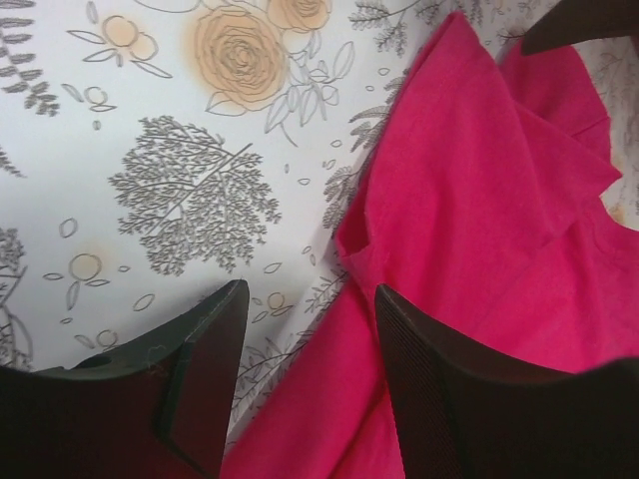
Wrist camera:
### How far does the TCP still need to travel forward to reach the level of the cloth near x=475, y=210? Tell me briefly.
Roughly 0.07 metres ahead of the tips.

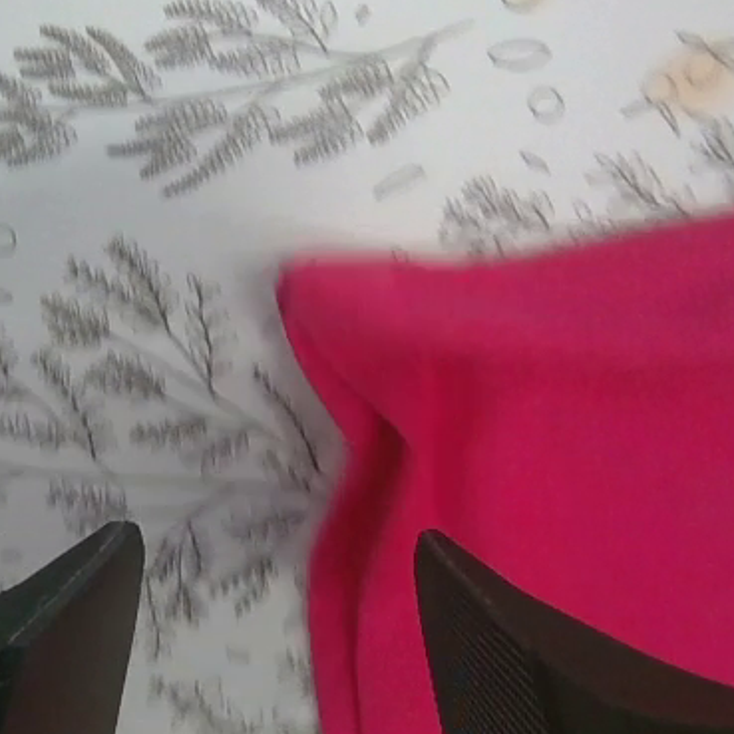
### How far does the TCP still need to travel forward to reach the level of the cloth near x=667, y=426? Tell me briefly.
Roughly 0.03 metres ahead of the tips.

